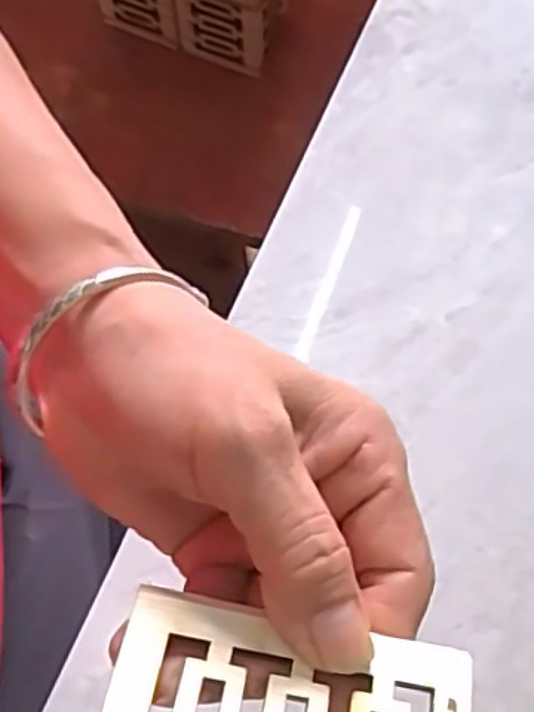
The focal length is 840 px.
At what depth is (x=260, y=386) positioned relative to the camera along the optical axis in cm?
19.6

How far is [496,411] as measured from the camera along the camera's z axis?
1.161 ft

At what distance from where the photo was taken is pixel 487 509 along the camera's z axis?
0.34 meters

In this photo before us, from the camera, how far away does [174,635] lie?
7.29 inches

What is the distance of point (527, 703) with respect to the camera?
0.30 metres

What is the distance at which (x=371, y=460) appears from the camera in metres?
0.21

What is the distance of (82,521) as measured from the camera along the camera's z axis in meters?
0.39

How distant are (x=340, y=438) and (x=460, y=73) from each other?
0.919ft

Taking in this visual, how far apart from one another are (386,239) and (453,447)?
103 millimetres

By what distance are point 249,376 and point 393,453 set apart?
4.4cm

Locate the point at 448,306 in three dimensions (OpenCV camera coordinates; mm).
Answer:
(81, -21, 373)

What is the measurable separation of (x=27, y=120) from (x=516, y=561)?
0.777ft

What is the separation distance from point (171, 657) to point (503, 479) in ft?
0.65

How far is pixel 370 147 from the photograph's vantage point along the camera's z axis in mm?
415

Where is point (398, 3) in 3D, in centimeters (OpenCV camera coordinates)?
(6.8, -17.4, 44.6)

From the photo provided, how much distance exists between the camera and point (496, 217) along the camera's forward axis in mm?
391

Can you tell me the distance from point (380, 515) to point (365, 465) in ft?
0.04

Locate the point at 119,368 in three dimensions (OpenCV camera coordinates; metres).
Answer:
(-0.035, 0.004, 0.204)
